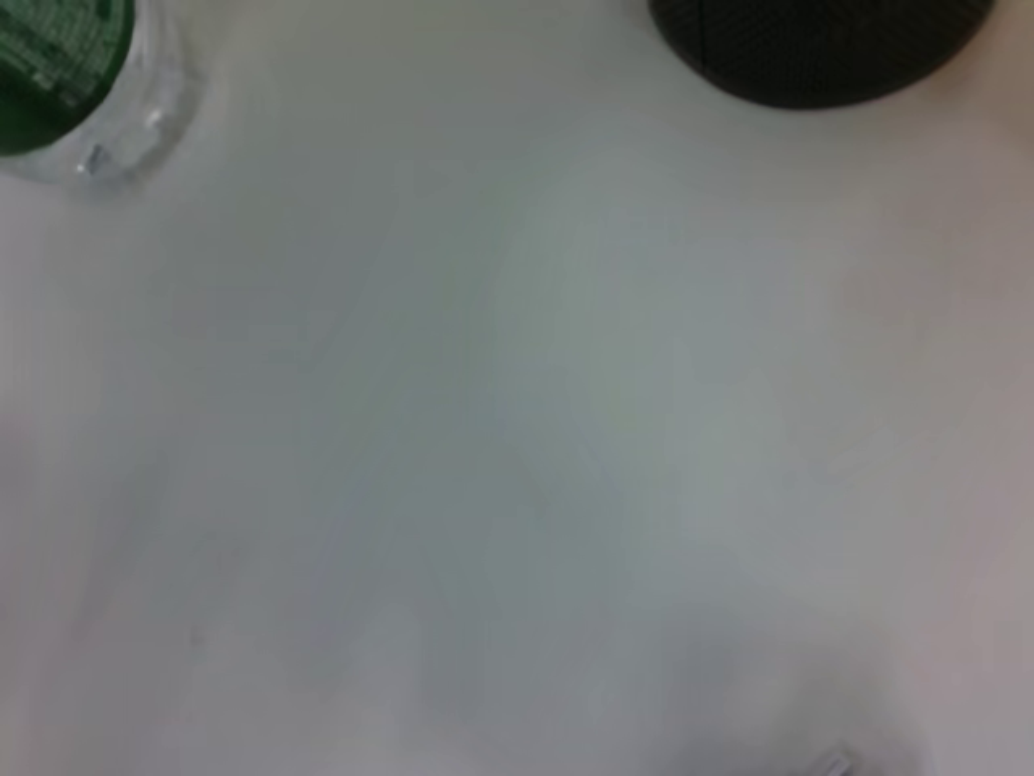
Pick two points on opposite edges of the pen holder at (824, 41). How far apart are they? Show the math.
Real size ≈ 5.7 cm
Opposite edges: (677, 54), (954, 54)
Apparent size = 954 - 677 = 277 px
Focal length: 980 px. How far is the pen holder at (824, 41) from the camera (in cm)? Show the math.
Distance = focal length · real size / apparent size = 980 · 5.7 / 277 = 20.2 cm
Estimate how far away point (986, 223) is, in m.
0.203
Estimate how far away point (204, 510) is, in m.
0.228
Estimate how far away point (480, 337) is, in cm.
22.1
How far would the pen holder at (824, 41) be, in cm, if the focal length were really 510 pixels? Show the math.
Distance = focal length · real size / apparent size = 510 · 5.7 / 277 = 10.5 cm
